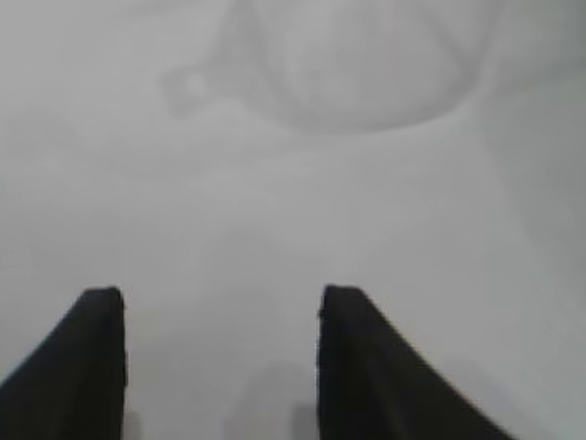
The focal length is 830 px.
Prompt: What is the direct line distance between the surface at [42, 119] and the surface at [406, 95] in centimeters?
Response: 9.8

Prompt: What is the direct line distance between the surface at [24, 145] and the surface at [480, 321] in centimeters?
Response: 12.3

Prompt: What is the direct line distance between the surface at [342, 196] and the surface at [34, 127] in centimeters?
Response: 8.6

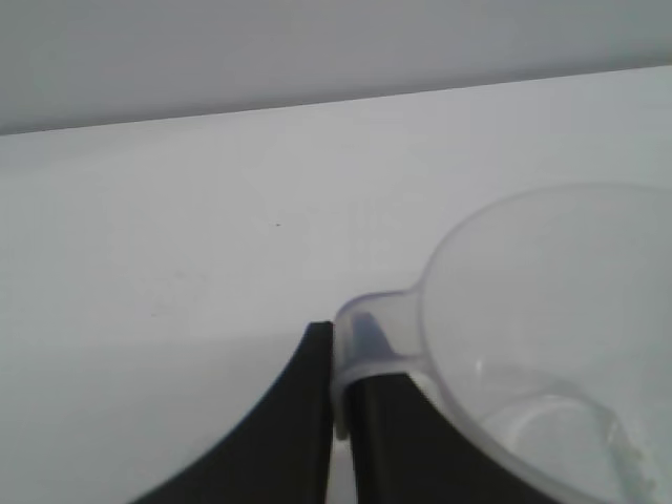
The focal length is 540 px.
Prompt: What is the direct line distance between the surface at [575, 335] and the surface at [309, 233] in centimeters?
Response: 11.4

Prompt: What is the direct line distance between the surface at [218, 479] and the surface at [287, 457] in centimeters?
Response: 1.0

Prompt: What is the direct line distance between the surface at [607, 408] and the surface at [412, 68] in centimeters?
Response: 22.4

